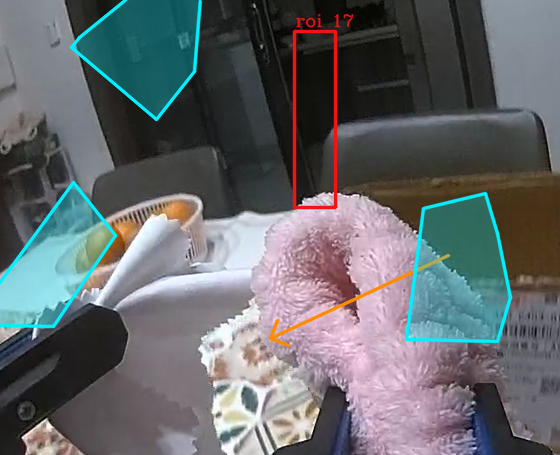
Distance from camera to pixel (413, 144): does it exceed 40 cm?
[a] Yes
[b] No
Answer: [a] Yes
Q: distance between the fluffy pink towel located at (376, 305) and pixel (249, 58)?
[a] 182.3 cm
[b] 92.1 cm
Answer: [a] 182.3 cm
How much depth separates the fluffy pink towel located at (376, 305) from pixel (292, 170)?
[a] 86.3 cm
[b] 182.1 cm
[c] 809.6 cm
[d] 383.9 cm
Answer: [b] 182.1 cm
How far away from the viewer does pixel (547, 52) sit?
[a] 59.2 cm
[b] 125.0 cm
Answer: [b] 125.0 cm
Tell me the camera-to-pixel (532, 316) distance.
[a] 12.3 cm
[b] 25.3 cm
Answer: [b] 25.3 cm
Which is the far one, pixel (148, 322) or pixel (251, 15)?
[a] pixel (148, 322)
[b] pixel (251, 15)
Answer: [b] pixel (251, 15)
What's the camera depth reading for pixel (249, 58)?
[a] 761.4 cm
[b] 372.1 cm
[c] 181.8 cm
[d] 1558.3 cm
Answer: [c] 181.8 cm
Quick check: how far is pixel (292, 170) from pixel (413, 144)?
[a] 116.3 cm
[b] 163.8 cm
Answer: [a] 116.3 cm
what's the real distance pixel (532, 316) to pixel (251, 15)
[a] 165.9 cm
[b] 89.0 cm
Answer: [a] 165.9 cm
